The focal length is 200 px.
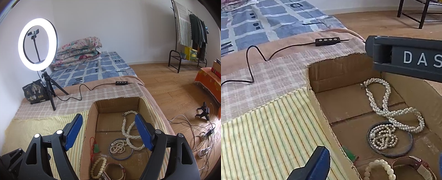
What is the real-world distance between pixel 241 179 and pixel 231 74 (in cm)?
27.1

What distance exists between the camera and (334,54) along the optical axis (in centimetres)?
49.2

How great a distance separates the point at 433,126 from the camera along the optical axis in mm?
285

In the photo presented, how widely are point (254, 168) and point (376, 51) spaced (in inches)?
9.31

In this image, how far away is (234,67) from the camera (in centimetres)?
44.9

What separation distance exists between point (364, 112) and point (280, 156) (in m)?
0.15

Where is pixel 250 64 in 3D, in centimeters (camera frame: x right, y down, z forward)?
(-20.0, -6.1, 45.5)

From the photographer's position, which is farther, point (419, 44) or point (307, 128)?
point (307, 128)

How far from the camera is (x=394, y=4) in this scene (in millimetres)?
1982

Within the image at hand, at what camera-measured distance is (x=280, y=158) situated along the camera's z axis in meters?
0.26

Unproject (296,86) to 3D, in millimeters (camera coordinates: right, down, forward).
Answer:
(-71, -7, 392)

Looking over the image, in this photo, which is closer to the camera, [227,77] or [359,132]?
[359,132]

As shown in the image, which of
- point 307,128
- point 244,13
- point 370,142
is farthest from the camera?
point 244,13

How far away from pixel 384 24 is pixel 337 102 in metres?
1.48

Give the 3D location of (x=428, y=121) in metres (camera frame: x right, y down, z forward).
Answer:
(0.157, 0.051, 0.297)

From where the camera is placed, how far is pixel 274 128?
0.31 metres

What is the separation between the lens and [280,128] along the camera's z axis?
306mm

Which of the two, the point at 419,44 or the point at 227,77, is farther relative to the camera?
the point at 227,77

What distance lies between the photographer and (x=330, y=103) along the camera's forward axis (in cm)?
34.2

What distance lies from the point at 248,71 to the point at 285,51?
11.8 centimetres

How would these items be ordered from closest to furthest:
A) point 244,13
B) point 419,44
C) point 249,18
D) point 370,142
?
point 419,44 → point 370,142 → point 249,18 → point 244,13

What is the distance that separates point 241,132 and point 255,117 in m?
0.04

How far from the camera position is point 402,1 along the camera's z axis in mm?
1733
